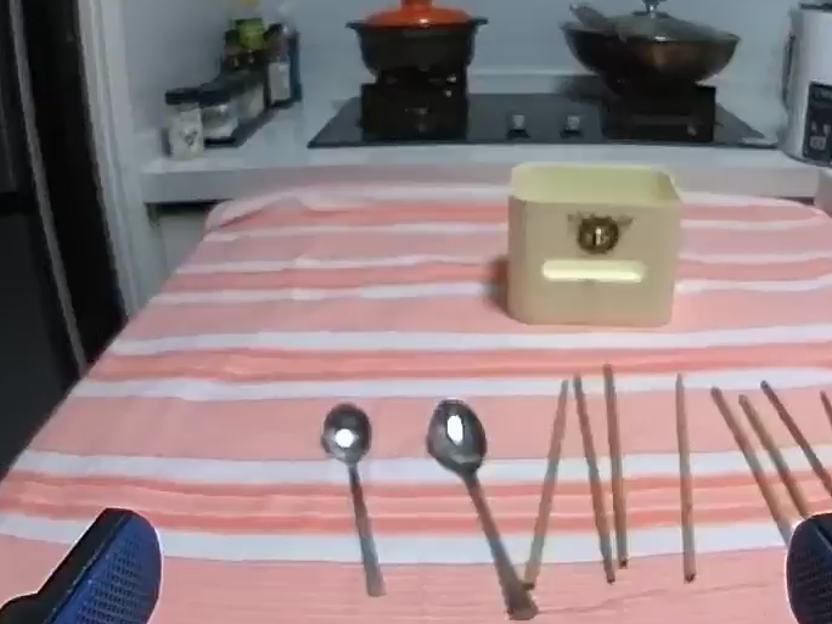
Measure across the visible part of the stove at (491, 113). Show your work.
True span ≈ 71.3 cm
Edge pixels: (337, 113), (726, 113)
Span in pixels = 726 - 337 = 389 px
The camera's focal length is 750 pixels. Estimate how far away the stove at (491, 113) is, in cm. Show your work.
Depth = focal length * true span / span in pixels = 750 * 71.3 / 389 = 137.5 cm
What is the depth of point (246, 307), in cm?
76.2
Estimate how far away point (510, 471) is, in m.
0.522
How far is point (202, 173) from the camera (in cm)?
106.2
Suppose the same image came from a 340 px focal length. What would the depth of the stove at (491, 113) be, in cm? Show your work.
Depth = focal length * true span / span in pixels = 340 * 71.3 / 389 = 62.3 cm
